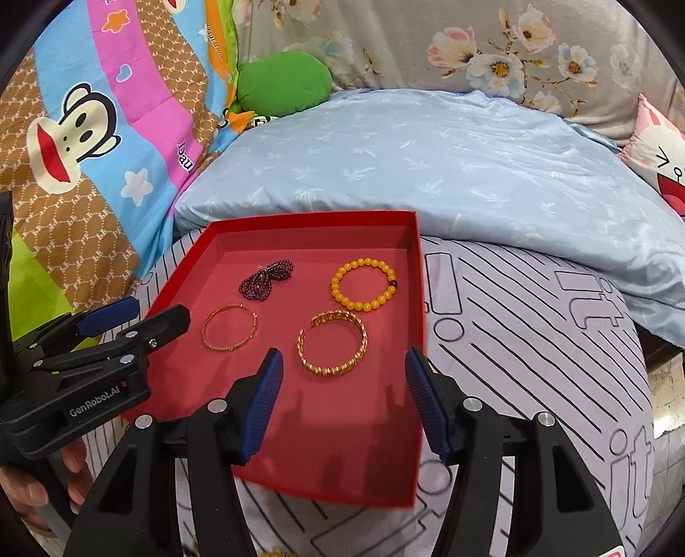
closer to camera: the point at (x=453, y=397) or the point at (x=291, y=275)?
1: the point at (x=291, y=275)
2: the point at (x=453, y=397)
2
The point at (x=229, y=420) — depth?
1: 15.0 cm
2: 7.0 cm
2
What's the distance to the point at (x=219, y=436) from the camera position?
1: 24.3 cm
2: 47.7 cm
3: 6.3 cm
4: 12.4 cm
3
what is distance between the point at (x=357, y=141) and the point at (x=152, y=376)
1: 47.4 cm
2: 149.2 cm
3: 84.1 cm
1
